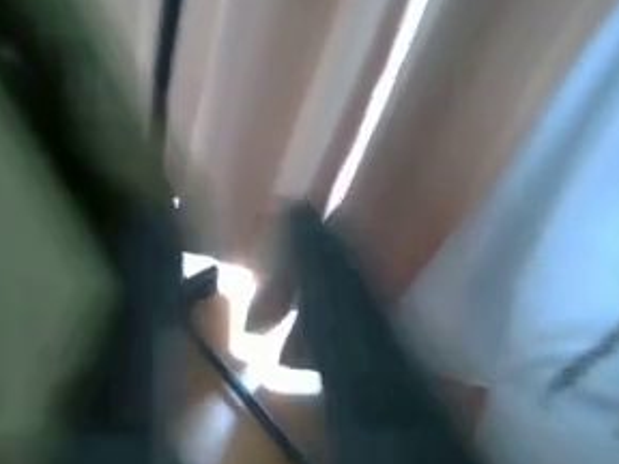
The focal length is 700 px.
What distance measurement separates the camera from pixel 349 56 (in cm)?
79.9

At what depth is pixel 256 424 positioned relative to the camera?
42.03 inches

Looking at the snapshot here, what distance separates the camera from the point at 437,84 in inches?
29.14

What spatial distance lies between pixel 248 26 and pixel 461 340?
0.459 m

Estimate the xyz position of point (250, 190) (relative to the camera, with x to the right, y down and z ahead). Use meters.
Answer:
(-0.091, -0.061, 1.060)

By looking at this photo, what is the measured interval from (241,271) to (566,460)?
0.807 meters

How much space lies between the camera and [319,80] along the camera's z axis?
0.864 metres

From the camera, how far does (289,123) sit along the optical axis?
0.949 meters

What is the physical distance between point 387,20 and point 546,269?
0.321 meters

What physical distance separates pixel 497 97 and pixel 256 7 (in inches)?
12.09

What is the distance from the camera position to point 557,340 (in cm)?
49.4

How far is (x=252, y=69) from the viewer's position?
2.998 ft

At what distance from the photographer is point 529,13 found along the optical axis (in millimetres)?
664

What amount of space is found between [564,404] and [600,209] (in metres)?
0.141

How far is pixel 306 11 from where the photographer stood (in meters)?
0.830

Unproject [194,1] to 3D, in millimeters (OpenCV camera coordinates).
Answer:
(-148, -295, 894)

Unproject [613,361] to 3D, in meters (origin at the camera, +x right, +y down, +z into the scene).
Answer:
(0.174, 0.077, 0.446)
